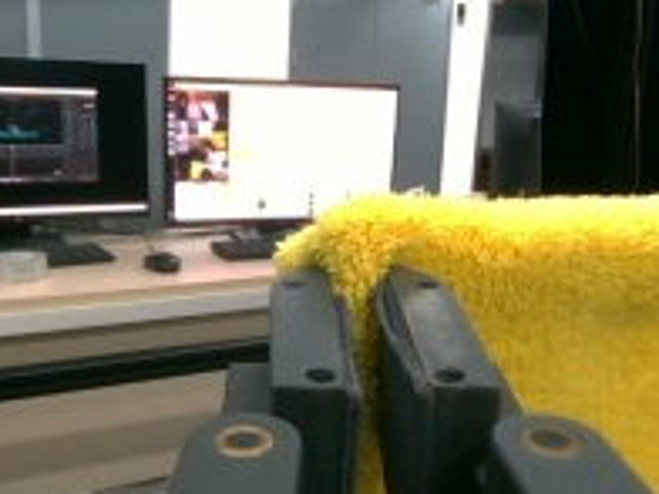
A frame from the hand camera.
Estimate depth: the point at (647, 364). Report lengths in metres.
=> 0.143 m
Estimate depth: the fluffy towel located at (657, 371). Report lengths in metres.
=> 0.144 m
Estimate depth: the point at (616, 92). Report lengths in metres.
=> 1.463 m
